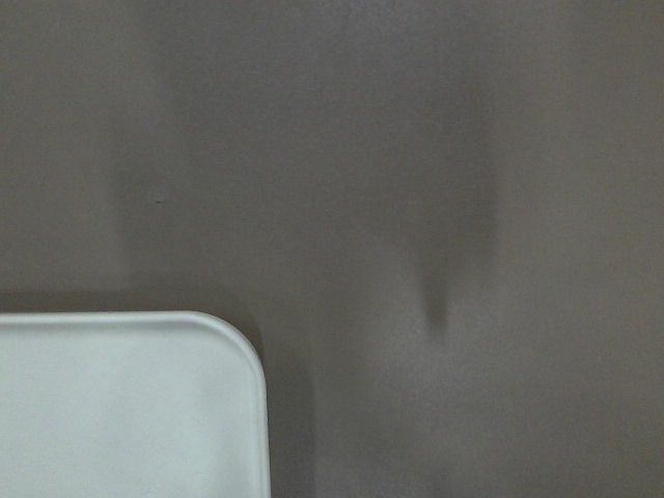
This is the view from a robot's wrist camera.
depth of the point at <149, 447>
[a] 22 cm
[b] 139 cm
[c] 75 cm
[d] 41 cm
a

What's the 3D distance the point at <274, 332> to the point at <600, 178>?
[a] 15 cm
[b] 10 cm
a

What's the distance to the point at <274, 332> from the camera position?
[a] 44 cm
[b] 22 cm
b

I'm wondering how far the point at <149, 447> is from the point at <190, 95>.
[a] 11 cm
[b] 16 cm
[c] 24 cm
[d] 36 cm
b

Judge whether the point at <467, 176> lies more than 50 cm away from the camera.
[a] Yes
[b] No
b

